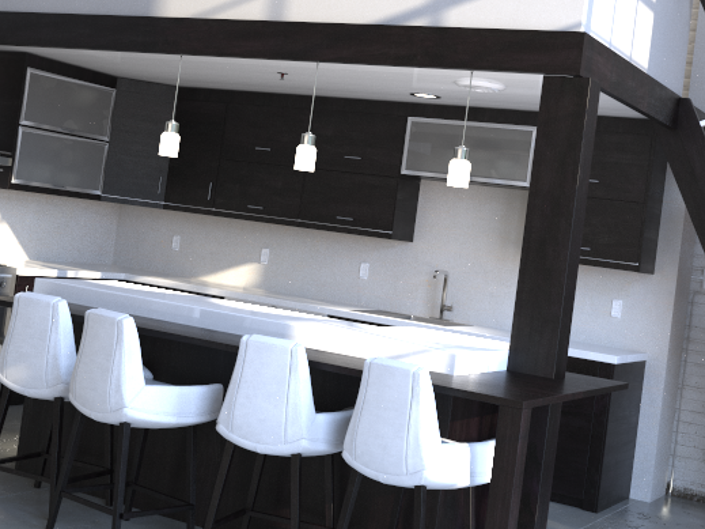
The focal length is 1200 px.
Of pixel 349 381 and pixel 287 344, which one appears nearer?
pixel 287 344

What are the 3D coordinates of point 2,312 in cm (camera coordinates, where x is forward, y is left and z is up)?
(754, 219, -29)

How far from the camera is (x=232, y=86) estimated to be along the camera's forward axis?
835cm

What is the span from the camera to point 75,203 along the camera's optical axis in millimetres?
8980

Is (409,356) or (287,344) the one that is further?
(409,356)

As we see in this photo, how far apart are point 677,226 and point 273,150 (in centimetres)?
279

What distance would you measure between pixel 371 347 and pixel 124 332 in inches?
40.2

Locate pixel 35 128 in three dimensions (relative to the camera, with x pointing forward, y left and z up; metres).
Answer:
(8.01, 2.12, 0.91)

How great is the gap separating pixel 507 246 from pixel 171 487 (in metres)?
3.19

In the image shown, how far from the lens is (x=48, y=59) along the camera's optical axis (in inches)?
316

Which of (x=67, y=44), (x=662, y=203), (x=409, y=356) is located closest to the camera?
(x=409, y=356)

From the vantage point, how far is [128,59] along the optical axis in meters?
7.54

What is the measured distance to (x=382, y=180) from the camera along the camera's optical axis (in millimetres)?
7966

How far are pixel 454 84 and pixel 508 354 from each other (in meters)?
1.97

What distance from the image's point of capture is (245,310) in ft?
18.5

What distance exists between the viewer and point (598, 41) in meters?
5.42

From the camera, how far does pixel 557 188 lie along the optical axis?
5304mm

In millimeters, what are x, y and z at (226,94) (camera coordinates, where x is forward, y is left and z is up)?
(8585, 908, 1220)

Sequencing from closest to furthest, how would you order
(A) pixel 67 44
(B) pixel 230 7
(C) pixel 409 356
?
(C) pixel 409 356
(B) pixel 230 7
(A) pixel 67 44

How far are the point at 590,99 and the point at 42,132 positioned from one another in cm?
420

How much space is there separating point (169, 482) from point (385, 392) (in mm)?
1544

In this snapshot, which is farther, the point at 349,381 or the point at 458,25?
the point at 458,25

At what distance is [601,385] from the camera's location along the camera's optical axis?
5261 mm
